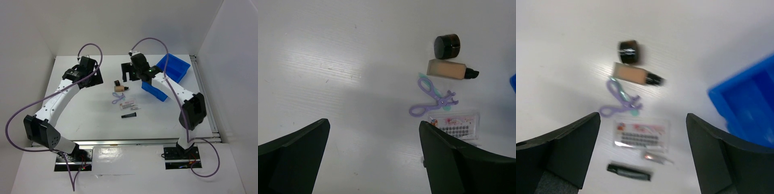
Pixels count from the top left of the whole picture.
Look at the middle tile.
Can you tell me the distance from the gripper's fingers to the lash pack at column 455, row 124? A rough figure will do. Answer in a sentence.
From the fingertips, the distance to the lash pack at column 455, row 124 comes to 29 cm.
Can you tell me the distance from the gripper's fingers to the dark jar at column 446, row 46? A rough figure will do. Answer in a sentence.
From the fingertips, the distance to the dark jar at column 446, row 46 comes to 23 cm.
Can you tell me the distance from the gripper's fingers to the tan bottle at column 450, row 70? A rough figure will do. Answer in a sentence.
From the fingertips, the distance to the tan bottle at column 450, row 70 comes to 24 cm.
